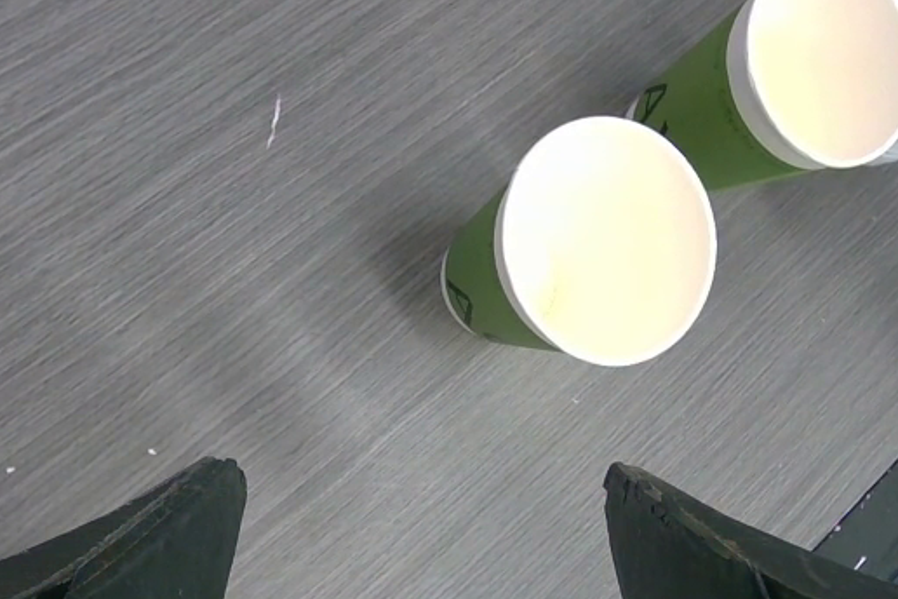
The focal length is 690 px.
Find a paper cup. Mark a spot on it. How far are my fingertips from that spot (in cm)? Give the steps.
Where the fingertips would meet: pixel (421, 474), depth ≈ 14.9 cm
Paper cup: pixel (587, 263), depth ≈ 31.5 cm
Ahead = object depth − fingertip depth = 31.5 − 14.9 = 16.6 cm
Right of the fingertips ≈ 7.3 cm
Down from the fingertips ≈ -7.6 cm
Straight-line distance = √(ahead² + right² + down²) = √(16.6² + 7.3² + (-7.6)²) = 19.7 cm
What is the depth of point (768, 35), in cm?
26.5
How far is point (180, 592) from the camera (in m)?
0.113
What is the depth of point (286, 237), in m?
0.316
